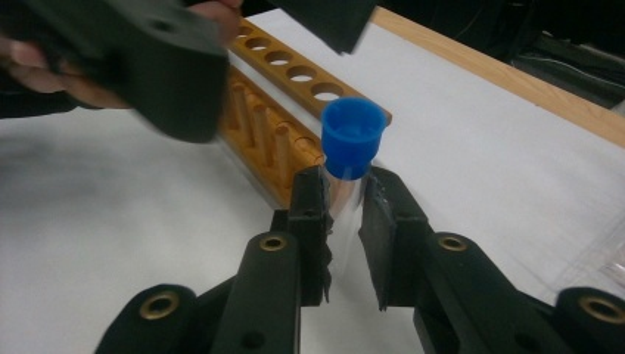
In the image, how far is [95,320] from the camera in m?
0.201

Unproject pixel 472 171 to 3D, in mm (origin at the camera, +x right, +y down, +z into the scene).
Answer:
(145, -4, 289)

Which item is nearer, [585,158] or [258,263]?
[258,263]

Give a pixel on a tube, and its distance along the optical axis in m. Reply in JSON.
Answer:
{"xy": [347, 158], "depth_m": 0.070}

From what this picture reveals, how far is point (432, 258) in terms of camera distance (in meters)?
0.067

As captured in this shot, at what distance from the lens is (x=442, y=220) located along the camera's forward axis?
0.253 metres

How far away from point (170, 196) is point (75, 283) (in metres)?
0.087

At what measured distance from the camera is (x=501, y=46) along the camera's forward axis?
4.874 ft

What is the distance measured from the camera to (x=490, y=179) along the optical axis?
28.3cm

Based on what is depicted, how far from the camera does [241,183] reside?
27.8 cm

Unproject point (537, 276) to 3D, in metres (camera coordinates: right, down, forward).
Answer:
(0.157, 0.070, 0.222)

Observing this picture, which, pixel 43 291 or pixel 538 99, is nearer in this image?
pixel 43 291

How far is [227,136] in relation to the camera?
0.300 metres

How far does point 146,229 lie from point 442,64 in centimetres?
39.1

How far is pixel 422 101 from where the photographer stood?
0.362 meters

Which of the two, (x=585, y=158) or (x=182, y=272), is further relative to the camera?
(x=585, y=158)

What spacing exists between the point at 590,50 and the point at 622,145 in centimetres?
190.2

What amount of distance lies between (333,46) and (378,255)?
7.7 centimetres
